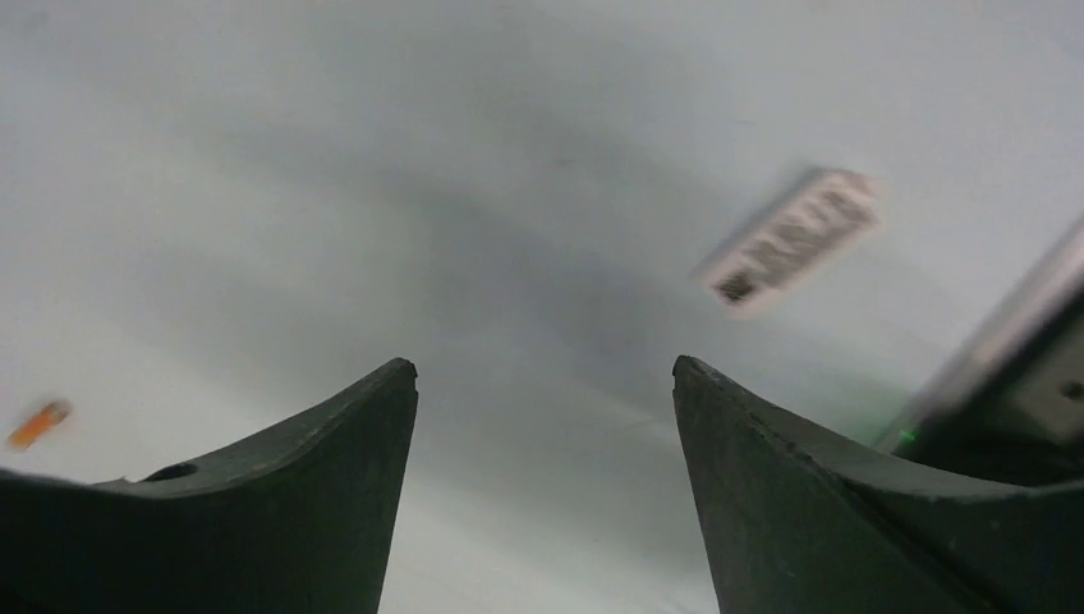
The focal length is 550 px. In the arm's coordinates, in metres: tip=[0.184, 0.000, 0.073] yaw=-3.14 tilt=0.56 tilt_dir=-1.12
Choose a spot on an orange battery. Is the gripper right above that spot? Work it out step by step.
Orange battery: at (54, 412)
Where the gripper would land: (588, 295)
Offset right in the picture: about -0.288 m
Offset up in the picture: about -0.091 m
Picture right, in the arm's axes = (cos(yaw), sin(yaw)) = (cos(-3.14), sin(-3.14)) = (-1.000, -0.002)
Picture up, in the arm's axes = (-sin(yaw), cos(yaw)) = (0.002, -1.000)
Move = offset right * picture right + offset up * picture up = -0.288 * (-1.000, -0.002) + (-0.091) * (0.002, -1.000) = (0.288, 0.092) m
New position = tip + move = (0.184, 0.000) + (0.288, 0.092) = (0.472, 0.092) m
Length of the move = sqrt(0.288^2 + 0.092^2) = 0.302 m
Lined up (within 0.02 m)? 0.302 >= 0.02, so no
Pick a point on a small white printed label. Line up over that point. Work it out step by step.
Small white printed label: at (826, 218)
Where the gripper would land: (588, 295)
Offset right in the picture: about 0.076 m
Offset up in the picture: about 0.033 m
Picture right, in the arm's axes = (cos(yaw), sin(yaw)) = (cos(-3.14), sin(-3.14)) = (-1.000, -0.002)
Picture up, in the arm's axes = (-sin(yaw), cos(yaw)) = (0.002, -1.000)
Move = offset right * picture right + offset up * picture up = 0.076 * (-1.000, -0.002) + 0.033 * (0.002, -1.000) = (-0.076, -0.033) m
New position = tip + move = (0.184, 0.000) + (-0.076, -0.033) = (0.108, -0.033) m
Length of the move = sqrt((-0.076)^2 + (-0.033)^2) = 0.083 m
Lined up before the move (within 0.02 m)? 0.083 >= 0.02, so no
